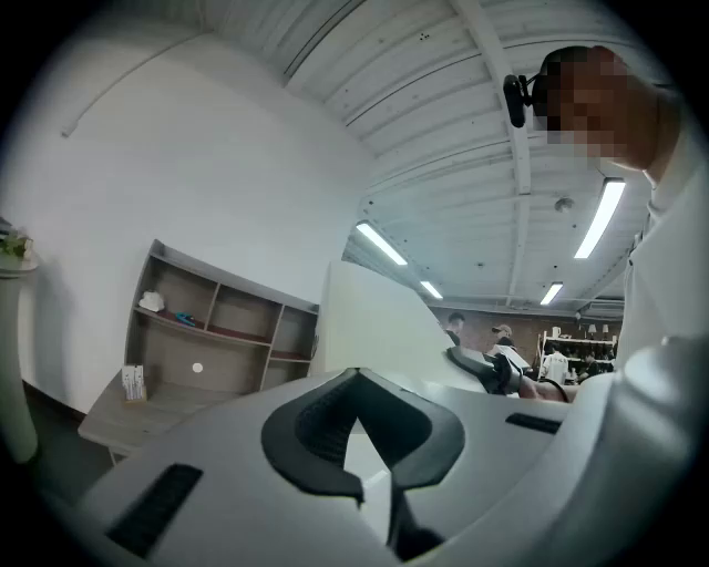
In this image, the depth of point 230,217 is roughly 69.3 cm.
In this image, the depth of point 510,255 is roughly 231.2 cm.
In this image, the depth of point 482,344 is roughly 405.7 cm.
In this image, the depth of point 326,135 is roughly 109.7 cm.
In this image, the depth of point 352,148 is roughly 131.2 cm.
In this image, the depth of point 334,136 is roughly 115.4 cm.
